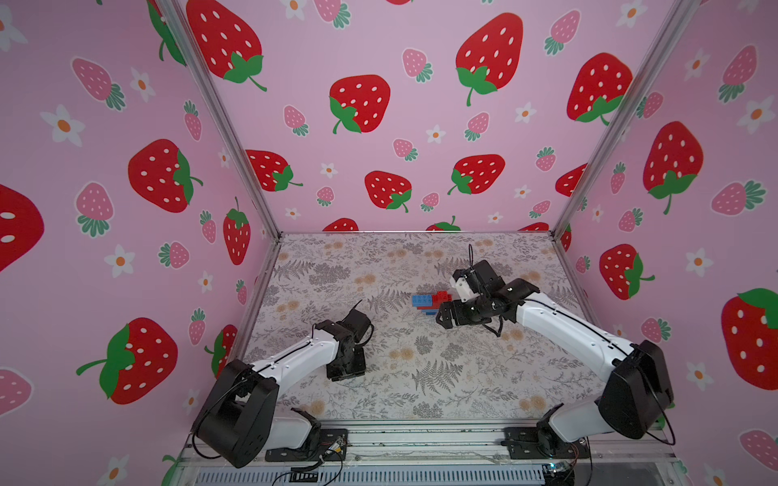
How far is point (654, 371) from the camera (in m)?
0.434
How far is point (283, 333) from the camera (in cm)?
95.3
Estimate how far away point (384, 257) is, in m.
1.154
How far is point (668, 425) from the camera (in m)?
0.392
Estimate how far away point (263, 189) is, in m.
1.102
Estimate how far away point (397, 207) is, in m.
1.180
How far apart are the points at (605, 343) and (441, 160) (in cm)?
75.9
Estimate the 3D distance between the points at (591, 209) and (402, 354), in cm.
83.9
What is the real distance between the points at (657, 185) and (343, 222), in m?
1.020
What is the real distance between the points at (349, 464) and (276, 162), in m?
0.939
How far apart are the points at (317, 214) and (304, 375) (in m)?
0.773
